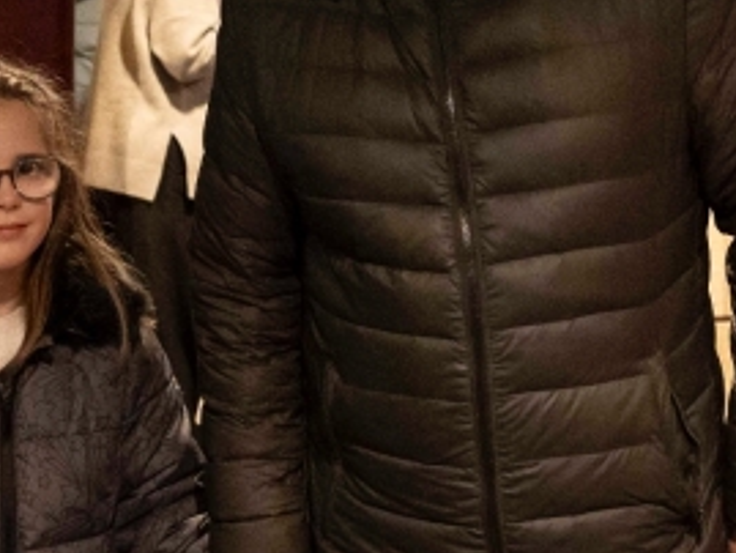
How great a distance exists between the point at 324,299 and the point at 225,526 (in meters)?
0.27

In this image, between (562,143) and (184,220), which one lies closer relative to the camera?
(562,143)

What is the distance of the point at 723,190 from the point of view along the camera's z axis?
205 cm

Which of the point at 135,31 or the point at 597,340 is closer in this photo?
the point at 597,340

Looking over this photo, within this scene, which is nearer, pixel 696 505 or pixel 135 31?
pixel 696 505

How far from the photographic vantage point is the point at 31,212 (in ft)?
7.68

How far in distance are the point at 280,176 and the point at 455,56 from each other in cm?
24

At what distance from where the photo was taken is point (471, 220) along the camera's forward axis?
1964mm

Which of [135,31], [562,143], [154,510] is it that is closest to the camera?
[562,143]

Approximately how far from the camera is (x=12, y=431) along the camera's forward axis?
2.31 m

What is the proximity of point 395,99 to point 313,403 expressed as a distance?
352 millimetres

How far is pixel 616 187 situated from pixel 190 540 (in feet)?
2.45

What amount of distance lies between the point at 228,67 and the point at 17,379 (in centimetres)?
47

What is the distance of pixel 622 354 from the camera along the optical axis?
1985 mm

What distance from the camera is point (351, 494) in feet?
6.85

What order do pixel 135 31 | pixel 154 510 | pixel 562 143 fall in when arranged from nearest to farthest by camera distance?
1. pixel 562 143
2. pixel 154 510
3. pixel 135 31

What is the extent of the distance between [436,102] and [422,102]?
14 millimetres

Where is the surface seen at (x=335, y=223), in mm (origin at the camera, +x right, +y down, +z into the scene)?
(-33, -53, 2026)

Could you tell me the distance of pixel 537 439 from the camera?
77.9 inches

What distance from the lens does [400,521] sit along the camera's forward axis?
2036mm

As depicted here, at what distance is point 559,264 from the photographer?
196 cm

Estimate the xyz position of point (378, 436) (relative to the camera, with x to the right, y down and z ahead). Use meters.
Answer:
(0.01, 0.16, 2.03)

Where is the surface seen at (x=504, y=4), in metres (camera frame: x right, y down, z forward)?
(0.13, -0.27, 1.97)
